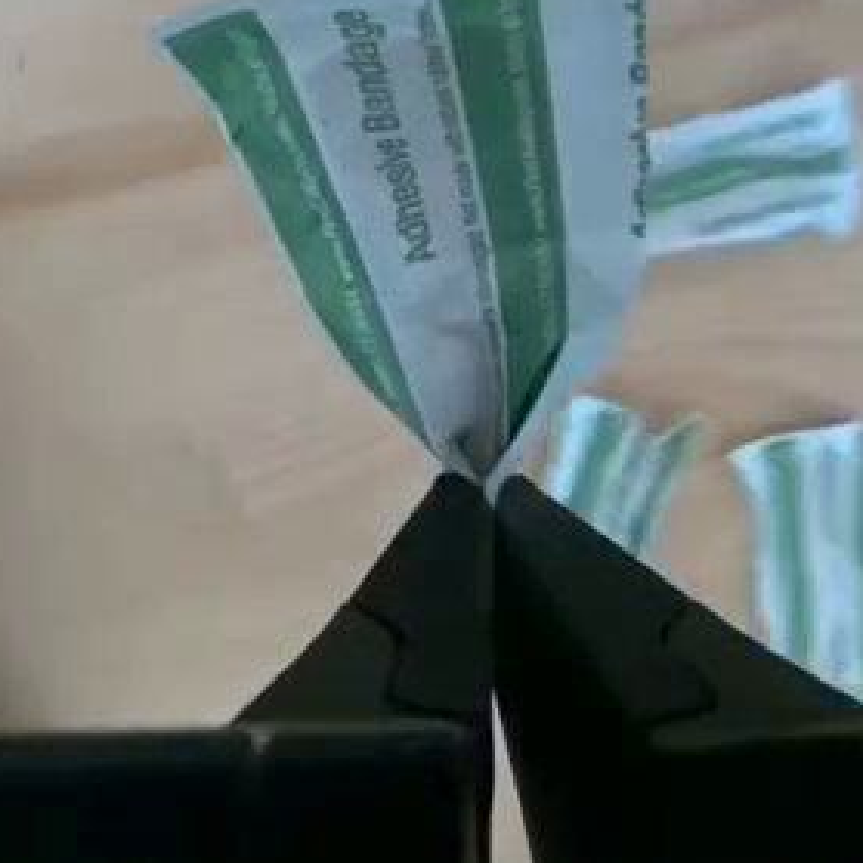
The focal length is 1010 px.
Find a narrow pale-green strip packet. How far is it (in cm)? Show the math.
Position in the image: (756, 168)
Opposite edges: (748, 108), (761, 241)
Size in pixels = sqrt((761 - 748)^2 + (241 - 108)^2) = 134 px
Actual size ≈ 2.5 cm
Distance = focal length * actual size / size in pixels = 1010 * 2.5 / 134 = 18.8 cm
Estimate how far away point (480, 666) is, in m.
0.07
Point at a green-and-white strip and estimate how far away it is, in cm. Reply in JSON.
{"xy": [811, 474], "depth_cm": 21.1}
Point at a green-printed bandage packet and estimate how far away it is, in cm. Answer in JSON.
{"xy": [425, 81], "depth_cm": 9.6}
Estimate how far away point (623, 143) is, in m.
0.10
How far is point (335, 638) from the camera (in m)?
0.07
